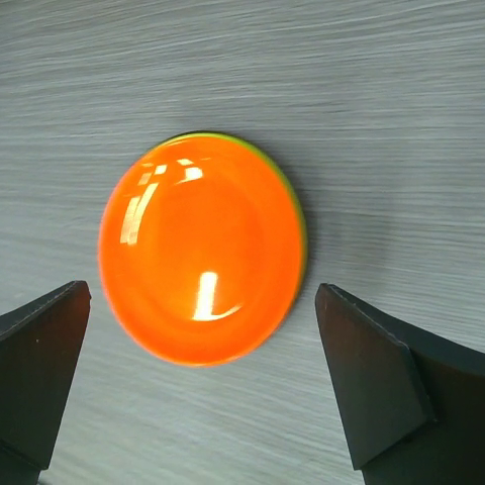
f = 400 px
How far is the orange plate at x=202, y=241 from the end effector fingertips?
A. 350mm
B. 213mm
C. 129mm
D. 577mm
-> C. 129mm
